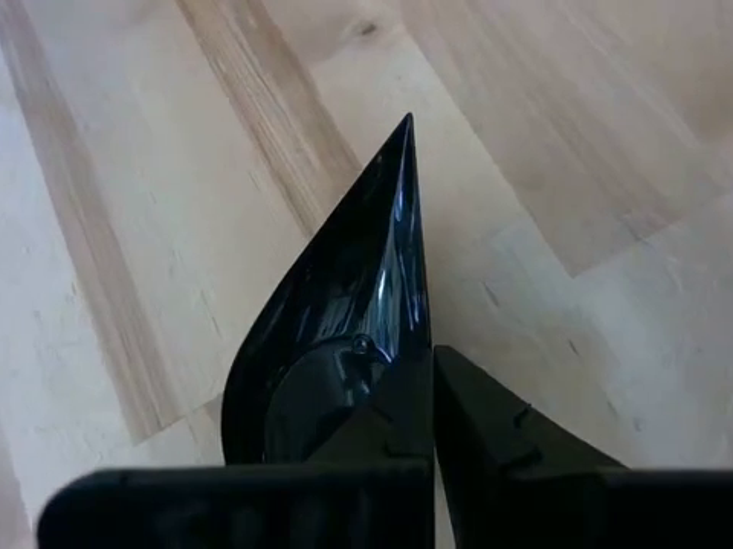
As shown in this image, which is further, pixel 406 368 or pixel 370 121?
pixel 370 121

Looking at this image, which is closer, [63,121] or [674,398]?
[674,398]

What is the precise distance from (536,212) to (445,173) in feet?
0.09

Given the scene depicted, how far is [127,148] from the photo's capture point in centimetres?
16.9

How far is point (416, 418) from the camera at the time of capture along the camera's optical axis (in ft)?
0.23

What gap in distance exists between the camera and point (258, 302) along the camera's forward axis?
143mm

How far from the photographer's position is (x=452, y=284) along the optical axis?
12.7cm

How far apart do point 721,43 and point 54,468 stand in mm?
221

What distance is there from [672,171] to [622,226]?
18 millimetres

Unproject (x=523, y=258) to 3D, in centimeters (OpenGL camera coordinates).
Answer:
(3.9, 0.4, -12.2)

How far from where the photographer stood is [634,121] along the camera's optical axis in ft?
0.39

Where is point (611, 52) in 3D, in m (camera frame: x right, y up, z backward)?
(0.063, 0.057, -0.124)

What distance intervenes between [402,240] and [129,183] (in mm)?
103

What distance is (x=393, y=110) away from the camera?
5.55 inches

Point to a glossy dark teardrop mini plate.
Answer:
[342,330]

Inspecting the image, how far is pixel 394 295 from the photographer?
4.55 inches

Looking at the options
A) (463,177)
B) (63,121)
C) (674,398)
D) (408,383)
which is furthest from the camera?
(63,121)

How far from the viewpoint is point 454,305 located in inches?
4.94
